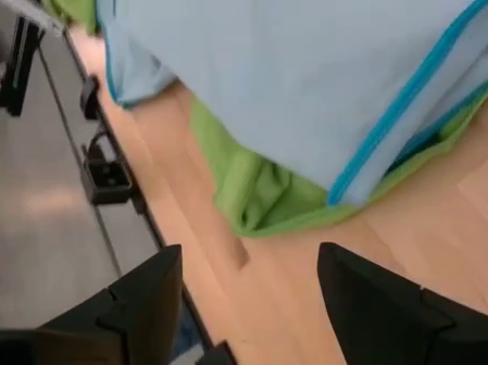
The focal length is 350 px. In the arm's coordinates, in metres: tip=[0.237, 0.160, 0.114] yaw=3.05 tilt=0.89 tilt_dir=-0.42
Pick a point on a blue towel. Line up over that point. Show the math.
Blue towel: pixel (328, 77)
Going straight down, the gripper lands at: (410, 216)
Offset right in the picture ≈ -0.028 m
Offset up in the picture ≈ 0.073 m
Picture right, in the arm's axes = (cos(yaw), sin(yaw)) = (cos(3.05), sin(3.05)) = (-0.996, 0.091)
Picture up, in the arm's axes = (-sin(yaw), cos(yaw)) = (-0.091, -0.996)
Move = offset right · picture right + offset up · picture up = -0.028 · (-0.996, 0.091) + 0.073 · (-0.091, -0.996) = (0.021, -0.075) m
Goal = tip + move = (0.237, 0.160) + (0.021, -0.075) = (0.258, 0.085) m
Length of the move = √(0.021² + (-0.075)²) = 0.078 m
Lined up already (within 0.02 m)? 0.078 ≥ 0.02, so no
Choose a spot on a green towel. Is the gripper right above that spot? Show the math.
Green towel: pixel (271, 202)
Going straight down, the gripper lands at: (410, 216)
Offset right in the picture ≈ -0.078 m
Offset up in the picture ≈ 0.003 m
Picture right, in the arm's axes = (cos(yaw), sin(yaw)) = (cos(3.05), sin(3.05)) = (-0.996, 0.091)
Picture up, in the arm's axes = (-sin(yaw), cos(yaw)) = (-0.091, -0.996)
Move = offset right · picture right + offset up · picture up = -0.078 · (-0.996, 0.091) + 0.003 · (-0.091, -0.996) = (0.077, -0.010) m
Goal = tip + move = (0.237, 0.160) + (0.077, -0.010) = (0.314, 0.150) m
Length of the move = √(0.077² + (-0.010)²) = 0.078 m
Lined up (within 0.02 m)? 0.078 ≥ 0.02, so no
